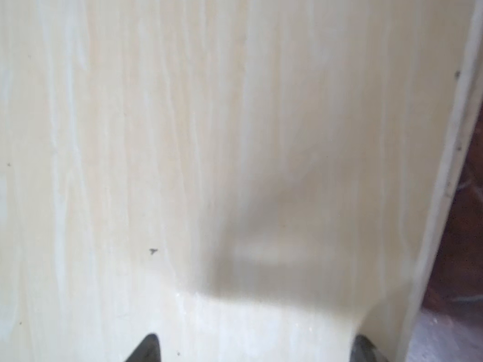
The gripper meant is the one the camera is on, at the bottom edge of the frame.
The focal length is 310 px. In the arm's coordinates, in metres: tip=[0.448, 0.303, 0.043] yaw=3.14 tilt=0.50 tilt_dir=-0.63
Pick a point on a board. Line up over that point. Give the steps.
Board: pixel (151, 101)
Spot straight below the gripper: (267, 327)
Gap right in the picture ≈ -0.039 m
Gap up in the picture ≈ 0.070 m
Picture right, in the arm's axes = (cos(yaw), sin(yaw)) = (cos(3.14), sin(3.14)) = (-1.000, 0.002)
Picture up, in the arm's axes = (-sin(yaw), cos(yaw)) = (-0.002, -1.000)
Move = gap right * picture right + gap up * picture up = -0.039 * (-1.000, 0.002) + 0.070 * (-0.002, -1.000) = (0.039, -0.070) m
New position = tip + move = (0.448, 0.303) + (0.039, -0.070) = (0.487, 0.233) m
Distance to move = sqrt(0.039^2 + (-0.070)^2) = 0.080 m
Already lined up (within 0.02 m)? 0.080 >= 0.02, so no
